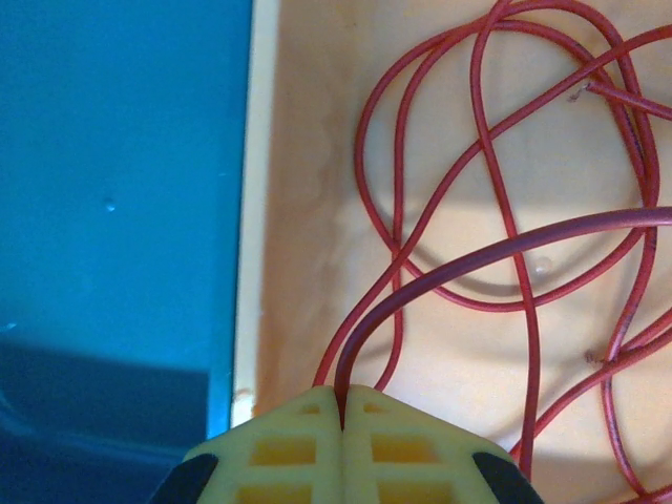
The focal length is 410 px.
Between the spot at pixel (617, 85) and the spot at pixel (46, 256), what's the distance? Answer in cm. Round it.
approx. 22cm
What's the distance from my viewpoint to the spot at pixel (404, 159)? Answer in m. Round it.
approx. 0.14m
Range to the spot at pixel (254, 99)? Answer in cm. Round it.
approx. 8cm
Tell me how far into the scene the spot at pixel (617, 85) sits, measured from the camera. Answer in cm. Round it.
approx. 13cm
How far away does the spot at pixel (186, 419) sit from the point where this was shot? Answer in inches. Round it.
approx. 7in
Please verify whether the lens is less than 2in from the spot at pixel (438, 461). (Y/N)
N
